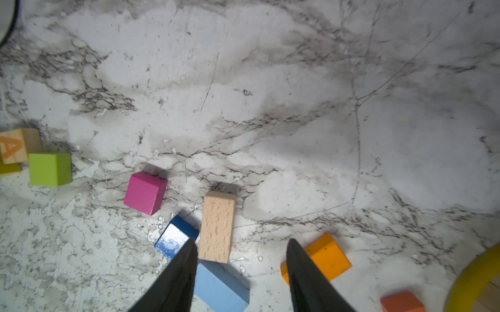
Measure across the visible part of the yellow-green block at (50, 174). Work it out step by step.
True size ≈ 3.1 cm
Opposite edges: (50, 153), (50, 186)
Size in the image = 186 - 153 = 33 px
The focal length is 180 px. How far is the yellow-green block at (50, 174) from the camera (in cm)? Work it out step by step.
Distance = focal length × true size / size in the image = 180 × 3.1 / 33 = 16.9 cm
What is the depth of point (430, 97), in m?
0.153
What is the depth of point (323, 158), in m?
0.164
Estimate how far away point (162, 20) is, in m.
0.166
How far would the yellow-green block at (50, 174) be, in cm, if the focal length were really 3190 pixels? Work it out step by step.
Distance = focal length × true size / size in the image = 3190 × 3.1 / 33 = 299.7 cm
